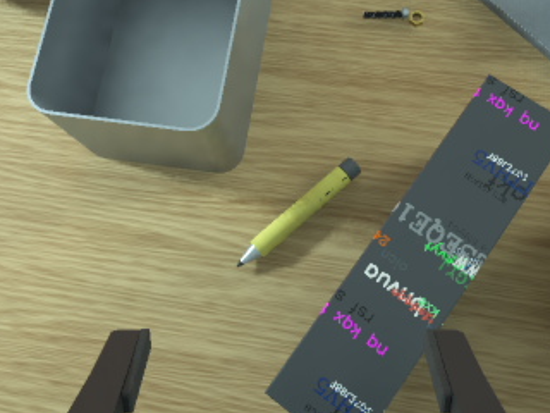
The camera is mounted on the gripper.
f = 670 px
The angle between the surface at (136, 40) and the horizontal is 0 deg.
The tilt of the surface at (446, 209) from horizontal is 0 deg.
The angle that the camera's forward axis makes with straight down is 13 deg.
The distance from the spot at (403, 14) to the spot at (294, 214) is 162 mm.
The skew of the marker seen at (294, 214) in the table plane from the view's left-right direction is 40 deg.
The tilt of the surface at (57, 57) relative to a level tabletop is 90 deg.
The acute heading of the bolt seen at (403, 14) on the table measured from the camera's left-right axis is 1 deg.
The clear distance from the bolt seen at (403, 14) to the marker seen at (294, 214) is 104 mm.
